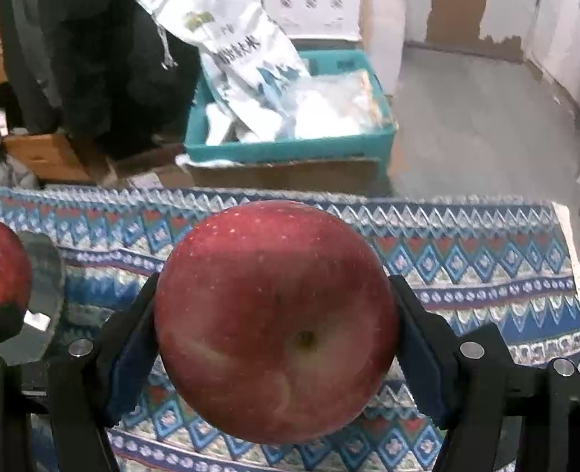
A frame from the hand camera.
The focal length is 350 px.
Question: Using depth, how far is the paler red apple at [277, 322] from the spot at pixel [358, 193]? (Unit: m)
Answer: 0.583 m

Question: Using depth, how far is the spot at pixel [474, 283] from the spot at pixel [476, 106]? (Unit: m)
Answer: 1.077 m

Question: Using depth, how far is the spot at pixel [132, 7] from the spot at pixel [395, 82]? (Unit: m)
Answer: 0.940 m

